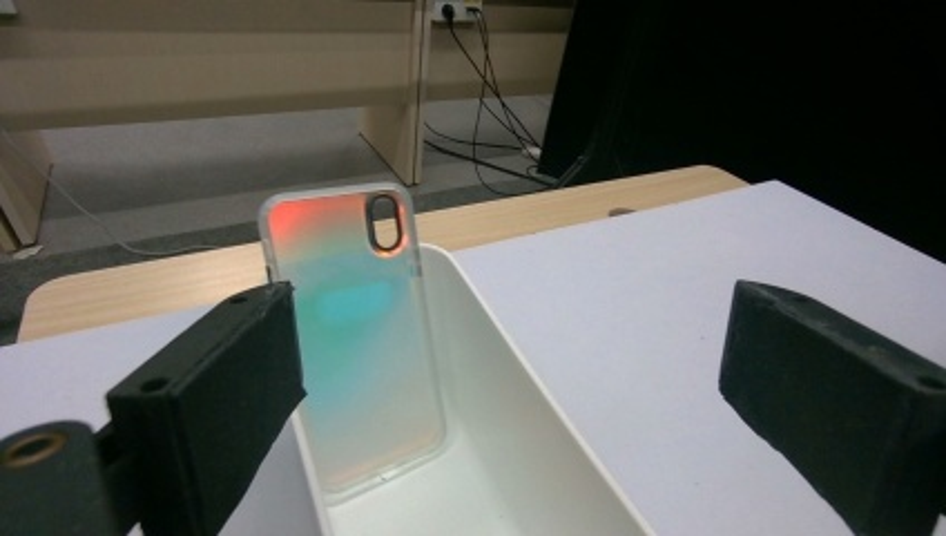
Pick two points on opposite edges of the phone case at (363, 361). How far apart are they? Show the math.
True size ≈ 15.4 cm
Edge pixels: (330, 189), (387, 478)
Size in pixels = √((387 − 330)² + (478 − 189)²) = 295 px
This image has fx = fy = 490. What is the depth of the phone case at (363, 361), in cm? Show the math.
Distance = focal length × true size ÷ size in pixels = 490 × 15.4 ÷ 295 = 25.6 cm
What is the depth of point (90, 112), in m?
1.276
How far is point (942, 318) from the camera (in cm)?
43.1
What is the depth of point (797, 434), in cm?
7.8
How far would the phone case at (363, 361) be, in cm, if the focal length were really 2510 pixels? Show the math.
Distance = focal length × true size ÷ size in pixels = 2510 × 15.4 ÷ 295 = 131.0 cm
